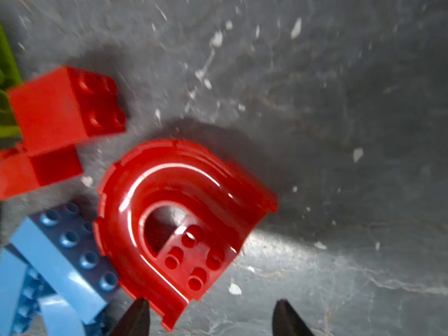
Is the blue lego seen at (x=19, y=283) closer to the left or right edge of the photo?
Left

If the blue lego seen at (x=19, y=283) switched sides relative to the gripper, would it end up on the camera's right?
Yes

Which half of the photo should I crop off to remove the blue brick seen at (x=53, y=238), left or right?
Left

